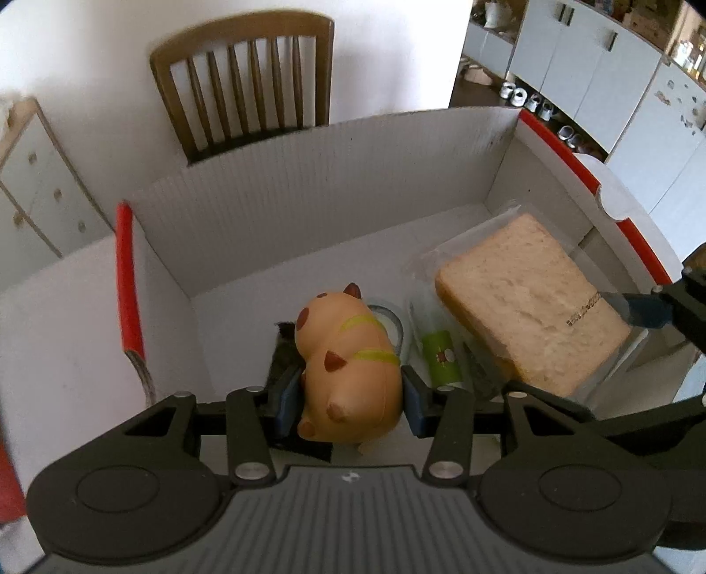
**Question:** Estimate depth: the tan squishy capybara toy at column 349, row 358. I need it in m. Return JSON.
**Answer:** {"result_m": 0.126}

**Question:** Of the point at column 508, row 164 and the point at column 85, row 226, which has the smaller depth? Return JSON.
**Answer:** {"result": "point at column 508, row 164"}

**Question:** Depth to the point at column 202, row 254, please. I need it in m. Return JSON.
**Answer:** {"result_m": 0.195}

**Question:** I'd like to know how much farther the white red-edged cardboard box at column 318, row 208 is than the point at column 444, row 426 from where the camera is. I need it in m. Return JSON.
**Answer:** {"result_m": 0.132}

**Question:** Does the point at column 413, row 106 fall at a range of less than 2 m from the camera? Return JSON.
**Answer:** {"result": true}

